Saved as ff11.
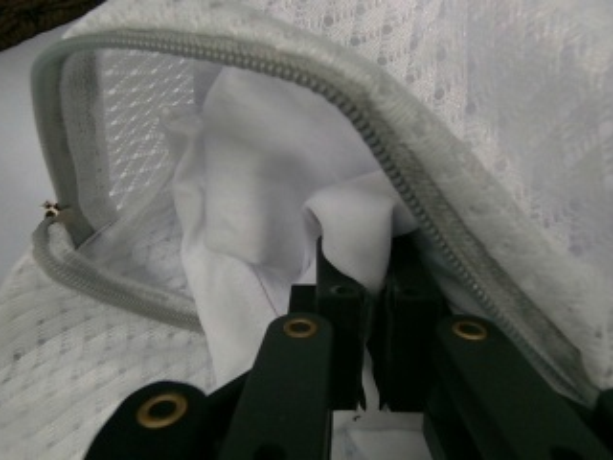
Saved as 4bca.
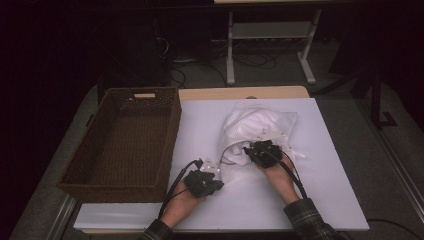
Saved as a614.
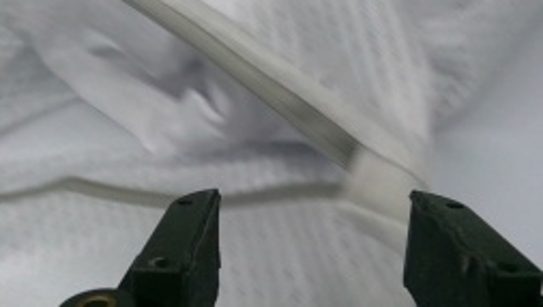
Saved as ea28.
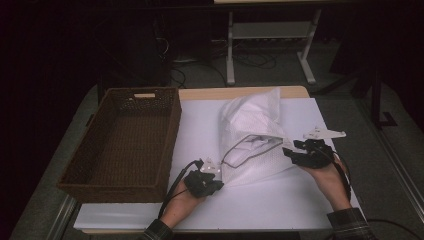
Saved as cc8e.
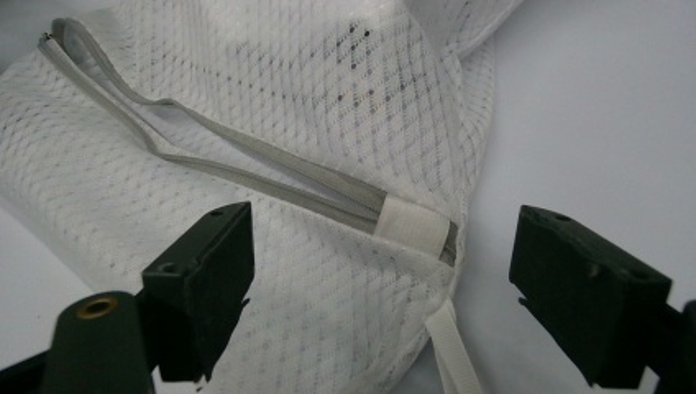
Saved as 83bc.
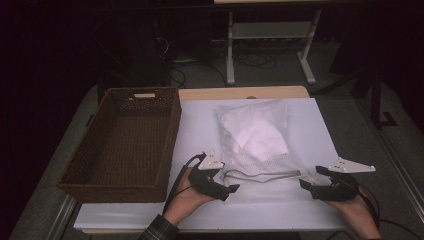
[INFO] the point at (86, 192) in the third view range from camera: 20.5 centimetres
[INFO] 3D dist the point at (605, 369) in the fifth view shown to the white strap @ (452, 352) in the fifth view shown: 3.7 centimetres
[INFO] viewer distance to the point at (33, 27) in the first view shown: 23.8 centimetres
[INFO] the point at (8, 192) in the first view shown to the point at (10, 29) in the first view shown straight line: 11.1 centimetres
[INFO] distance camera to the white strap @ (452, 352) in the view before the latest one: 9.7 centimetres
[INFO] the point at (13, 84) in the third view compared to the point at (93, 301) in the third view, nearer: The point at (93, 301) in the third view
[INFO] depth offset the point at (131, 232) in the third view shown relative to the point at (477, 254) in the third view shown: 11.9 centimetres
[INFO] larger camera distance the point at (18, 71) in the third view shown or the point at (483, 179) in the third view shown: The point at (18, 71) in the third view shown
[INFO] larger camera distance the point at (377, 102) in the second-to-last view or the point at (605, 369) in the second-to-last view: The point at (377, 102) in the second-to-last view
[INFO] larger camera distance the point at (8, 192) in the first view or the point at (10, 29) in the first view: The point at (10, 29) in the first view
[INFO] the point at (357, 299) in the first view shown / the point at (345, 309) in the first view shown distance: 0.3 centimetres
